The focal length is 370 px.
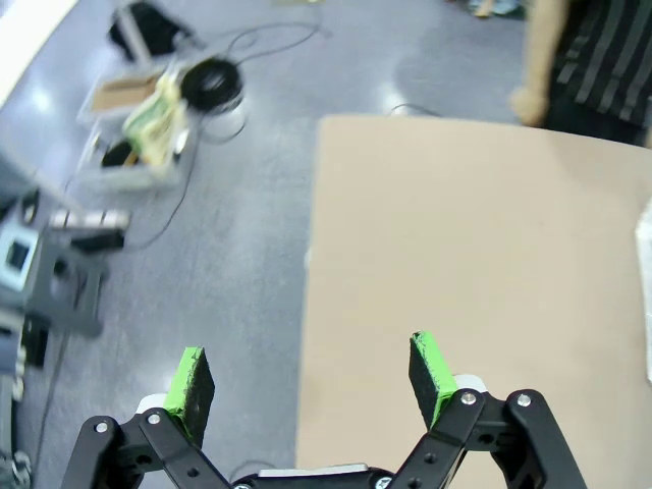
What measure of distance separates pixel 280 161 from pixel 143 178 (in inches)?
27.26

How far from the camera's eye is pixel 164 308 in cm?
145.8

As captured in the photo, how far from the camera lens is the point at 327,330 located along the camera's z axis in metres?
0.43

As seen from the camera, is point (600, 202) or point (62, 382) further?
point (62, 382)

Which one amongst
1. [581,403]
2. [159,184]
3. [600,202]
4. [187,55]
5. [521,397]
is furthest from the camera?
[187,55]

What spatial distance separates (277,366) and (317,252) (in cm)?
98.4

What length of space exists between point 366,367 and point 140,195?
5.540 feet

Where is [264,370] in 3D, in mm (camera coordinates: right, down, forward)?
(-261, 407, 1336)

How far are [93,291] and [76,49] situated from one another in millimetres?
2499

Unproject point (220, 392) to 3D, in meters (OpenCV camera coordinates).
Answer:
(-0.436, 0.502, 1.318)

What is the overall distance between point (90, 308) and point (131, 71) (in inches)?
52.33

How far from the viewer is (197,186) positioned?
1639 mm

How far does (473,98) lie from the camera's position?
5.486 ft

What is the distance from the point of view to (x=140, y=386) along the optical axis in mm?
1351

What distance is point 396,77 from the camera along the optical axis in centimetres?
174.5

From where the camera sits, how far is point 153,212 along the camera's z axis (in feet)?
5.34

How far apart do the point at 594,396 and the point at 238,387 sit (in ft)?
4.00

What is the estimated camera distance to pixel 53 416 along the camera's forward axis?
1324 mm

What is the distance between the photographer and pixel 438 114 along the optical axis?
1.65 meters

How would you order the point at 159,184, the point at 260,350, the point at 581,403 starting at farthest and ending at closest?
the point at 159,184, the point at 260,350, the point at 581,403

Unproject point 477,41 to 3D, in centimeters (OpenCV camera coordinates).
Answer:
(87.0, -134.0, 183.2)

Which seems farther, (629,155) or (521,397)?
(629,155)

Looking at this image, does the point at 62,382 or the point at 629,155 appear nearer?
the point at 629,155
